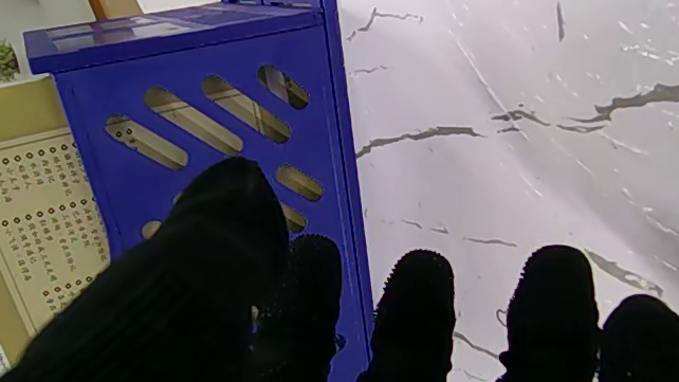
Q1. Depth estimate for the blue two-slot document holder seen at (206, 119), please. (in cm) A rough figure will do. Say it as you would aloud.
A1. twenty-six centimetres

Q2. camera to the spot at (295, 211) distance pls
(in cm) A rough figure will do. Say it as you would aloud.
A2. twenty-nine centimetres

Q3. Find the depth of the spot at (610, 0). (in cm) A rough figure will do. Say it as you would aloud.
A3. fourteen centimetres

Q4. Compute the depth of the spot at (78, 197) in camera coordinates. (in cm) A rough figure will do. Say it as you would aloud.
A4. twenty-five centimetres

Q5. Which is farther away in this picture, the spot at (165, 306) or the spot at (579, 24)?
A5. the spot at (579, 24)

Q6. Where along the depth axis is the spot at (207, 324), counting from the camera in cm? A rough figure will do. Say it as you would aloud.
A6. seven centimetres

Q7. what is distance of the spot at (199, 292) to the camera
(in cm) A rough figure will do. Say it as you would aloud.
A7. seven centimetres

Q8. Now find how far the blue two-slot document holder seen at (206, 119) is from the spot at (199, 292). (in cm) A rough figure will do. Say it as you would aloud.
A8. twenty centimetres

